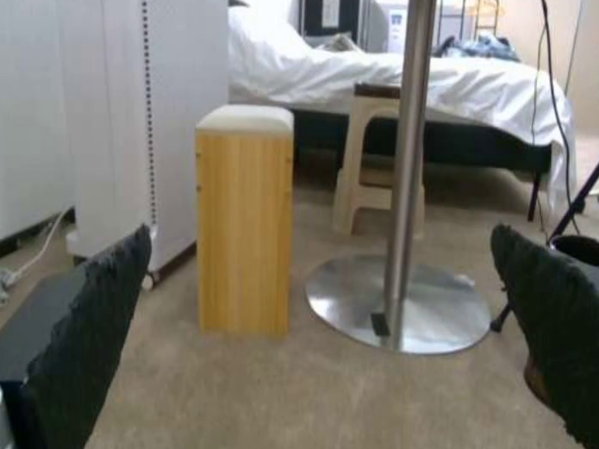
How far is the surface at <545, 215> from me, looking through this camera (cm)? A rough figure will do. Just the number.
210
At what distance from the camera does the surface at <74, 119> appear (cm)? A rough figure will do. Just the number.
117
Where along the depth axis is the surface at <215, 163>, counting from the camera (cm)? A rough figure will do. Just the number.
98
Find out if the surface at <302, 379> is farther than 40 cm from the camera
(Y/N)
Y
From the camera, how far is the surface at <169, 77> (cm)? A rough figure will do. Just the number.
119
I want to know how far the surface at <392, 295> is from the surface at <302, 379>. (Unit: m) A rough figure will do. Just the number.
0.38
